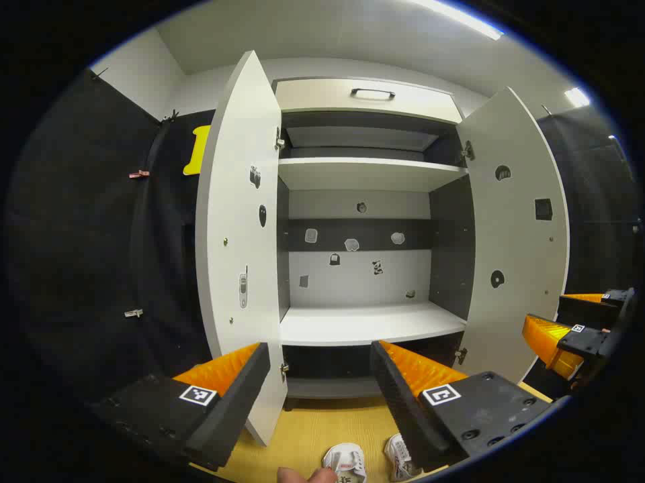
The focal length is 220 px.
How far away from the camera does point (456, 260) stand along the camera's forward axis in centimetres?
51.6

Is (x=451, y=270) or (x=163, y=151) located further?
(x=163, y=151)

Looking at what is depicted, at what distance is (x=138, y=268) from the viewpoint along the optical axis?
2.245 feet

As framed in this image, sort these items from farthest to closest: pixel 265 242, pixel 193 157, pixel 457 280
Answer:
pixel 193 157 > pixel 457 280 > pixel 265 242

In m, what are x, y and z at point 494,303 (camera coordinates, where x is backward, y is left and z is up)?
(-0.321, -0.355, -0.144)

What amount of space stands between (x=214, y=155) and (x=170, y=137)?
3.579 feet

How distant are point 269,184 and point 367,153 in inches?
18.46

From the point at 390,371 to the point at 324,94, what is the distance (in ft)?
2.011

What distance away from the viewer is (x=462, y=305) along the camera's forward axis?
1.499ft

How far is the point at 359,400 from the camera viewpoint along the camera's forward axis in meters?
0.419

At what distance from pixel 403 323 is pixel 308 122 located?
656 millimetres

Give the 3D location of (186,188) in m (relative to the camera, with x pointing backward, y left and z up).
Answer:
(-0.819, 0.624, 0.277)

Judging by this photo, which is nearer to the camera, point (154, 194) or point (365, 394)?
point (365, 394)

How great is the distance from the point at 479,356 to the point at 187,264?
3.513 ft

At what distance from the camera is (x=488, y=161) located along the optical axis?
13.10 inches

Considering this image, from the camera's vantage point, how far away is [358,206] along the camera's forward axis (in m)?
0.689

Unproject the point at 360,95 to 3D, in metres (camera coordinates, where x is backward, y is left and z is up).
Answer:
(-0.426, -0.099, 0.427)

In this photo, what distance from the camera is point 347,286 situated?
0.683 m

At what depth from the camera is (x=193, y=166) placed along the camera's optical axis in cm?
82.3

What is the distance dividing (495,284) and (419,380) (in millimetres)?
393

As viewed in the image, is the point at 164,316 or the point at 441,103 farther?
the point at 164,316

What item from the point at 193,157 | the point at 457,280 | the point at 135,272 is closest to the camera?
the point at 457,280

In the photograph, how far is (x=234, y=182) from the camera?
0.751 feet
